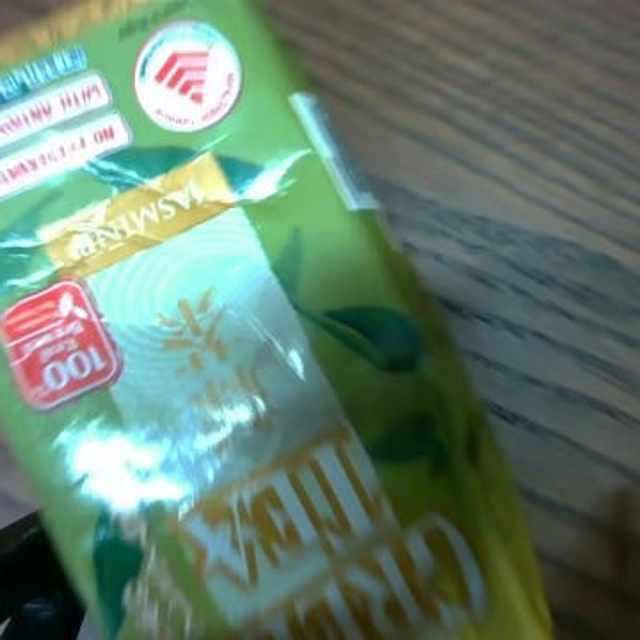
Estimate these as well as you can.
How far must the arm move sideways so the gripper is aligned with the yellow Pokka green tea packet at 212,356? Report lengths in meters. 0.021 meters to the left
